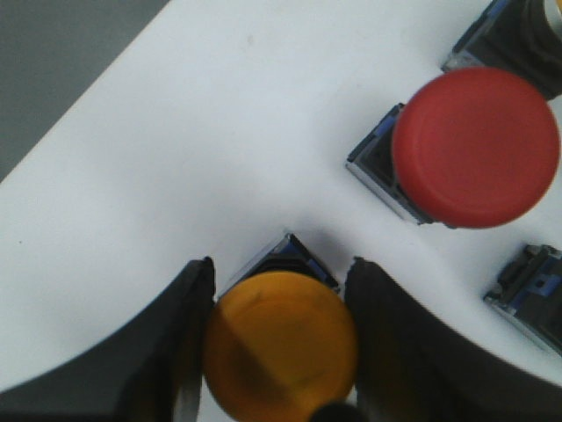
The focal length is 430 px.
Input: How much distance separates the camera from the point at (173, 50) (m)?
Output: 0.179 m
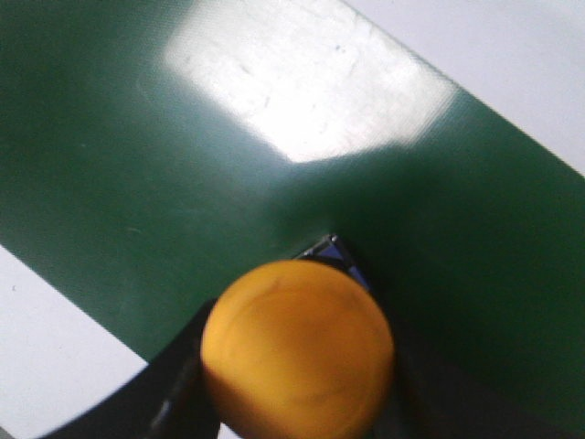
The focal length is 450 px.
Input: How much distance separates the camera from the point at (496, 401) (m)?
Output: 0.069 m
